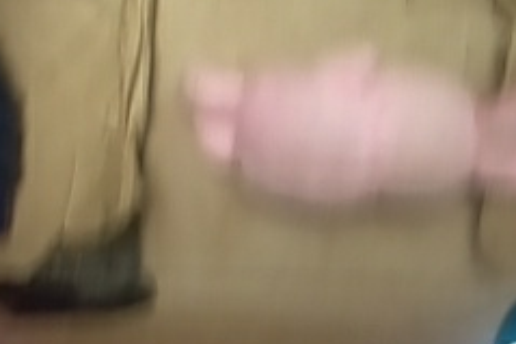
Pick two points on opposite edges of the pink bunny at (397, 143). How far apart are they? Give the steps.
Physical size ~ 3.3 cm
Edge pixels: (392, 68), (401, 195)
Size in pixels = sqrt((401 - 392)**2 + (195 - 68)**2) = 127 px
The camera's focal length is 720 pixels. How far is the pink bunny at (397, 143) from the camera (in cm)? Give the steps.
Distance = focal length * physical size / size in pixels = 720 * 3.3 / 127 = 18.7 cm
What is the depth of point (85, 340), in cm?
22.1
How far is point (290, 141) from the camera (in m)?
0.182
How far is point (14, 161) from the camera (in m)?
0.211
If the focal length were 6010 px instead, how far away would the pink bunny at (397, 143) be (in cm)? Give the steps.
Distance = focal length * physical size / size in pixels = 6010 * 3.3 / 127 = 156.2 cm
